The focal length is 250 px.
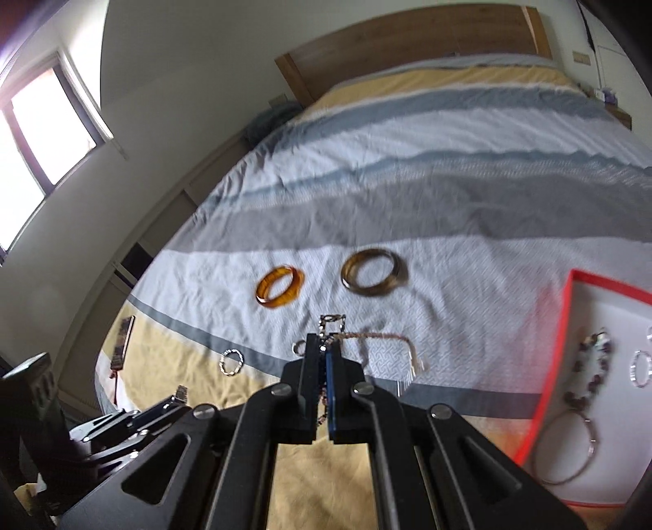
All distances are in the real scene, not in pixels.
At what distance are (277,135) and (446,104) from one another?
2.700 feet

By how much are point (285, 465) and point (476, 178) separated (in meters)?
0.473

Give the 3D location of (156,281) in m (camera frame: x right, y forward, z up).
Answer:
(-0.462, 0.584, -0.019)

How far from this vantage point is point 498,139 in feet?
1.265

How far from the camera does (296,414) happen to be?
7.1 centimetres

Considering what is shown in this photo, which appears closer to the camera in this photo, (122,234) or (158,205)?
(122,234)

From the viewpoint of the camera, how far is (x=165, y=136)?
3.738 ft

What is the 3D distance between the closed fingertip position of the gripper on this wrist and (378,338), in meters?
0.135

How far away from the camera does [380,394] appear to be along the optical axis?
76 millimetres

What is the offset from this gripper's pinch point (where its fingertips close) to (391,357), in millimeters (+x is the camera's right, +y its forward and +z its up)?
(66, 99, -44)

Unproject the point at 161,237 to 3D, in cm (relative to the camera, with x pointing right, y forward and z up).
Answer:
(-95.8, 125.0, 22.1)

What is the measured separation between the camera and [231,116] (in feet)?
5.050

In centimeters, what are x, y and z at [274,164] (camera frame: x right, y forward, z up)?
(-17.3, 82.0, 39.2)

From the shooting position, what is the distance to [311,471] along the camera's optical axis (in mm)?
180

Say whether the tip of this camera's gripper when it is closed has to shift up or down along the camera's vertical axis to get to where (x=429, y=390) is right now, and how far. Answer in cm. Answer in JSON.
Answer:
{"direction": "down", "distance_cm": 6.6}

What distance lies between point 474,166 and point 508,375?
35.5cm

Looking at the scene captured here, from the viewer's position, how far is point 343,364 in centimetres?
9.6

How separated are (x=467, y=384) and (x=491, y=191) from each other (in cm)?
28.5

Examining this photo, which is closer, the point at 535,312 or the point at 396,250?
the point at 535,312

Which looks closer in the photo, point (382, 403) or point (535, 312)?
point (382, 403)

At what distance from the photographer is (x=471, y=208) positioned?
297 millimetres

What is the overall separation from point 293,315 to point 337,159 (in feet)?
1.510

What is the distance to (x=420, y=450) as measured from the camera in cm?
6.1

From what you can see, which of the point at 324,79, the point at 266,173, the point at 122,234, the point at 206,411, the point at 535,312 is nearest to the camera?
the point at 206,411

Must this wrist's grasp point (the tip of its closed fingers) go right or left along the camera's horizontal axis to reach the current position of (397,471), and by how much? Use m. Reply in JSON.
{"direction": "right", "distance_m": 0.016}

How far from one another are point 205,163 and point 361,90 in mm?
1093

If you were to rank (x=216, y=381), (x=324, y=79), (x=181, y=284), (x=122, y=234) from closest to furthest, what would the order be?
(x=216, y=381), (x=181, y=284), (x=122, y=234), (x=324, y=79)
